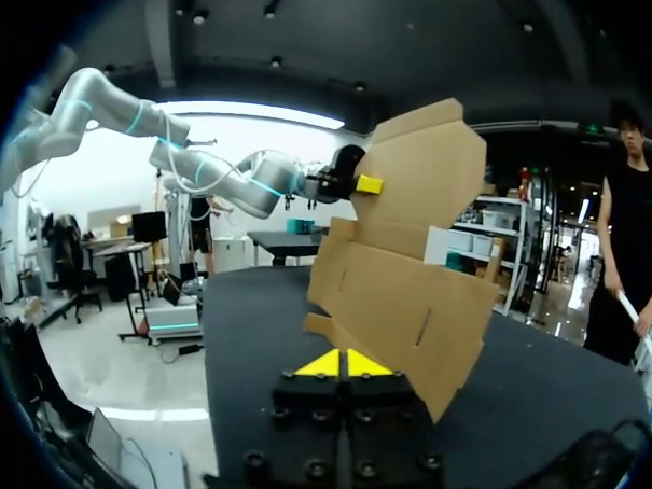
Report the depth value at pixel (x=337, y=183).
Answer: 40.8 centimetres
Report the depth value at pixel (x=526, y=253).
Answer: 194.6 centimetres
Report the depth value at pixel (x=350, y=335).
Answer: 33.0 centimetres
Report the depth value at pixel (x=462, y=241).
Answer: 251.7 centimetres
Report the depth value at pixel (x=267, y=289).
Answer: 62.0 centimetres
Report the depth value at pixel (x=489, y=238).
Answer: 211.1 centimetres
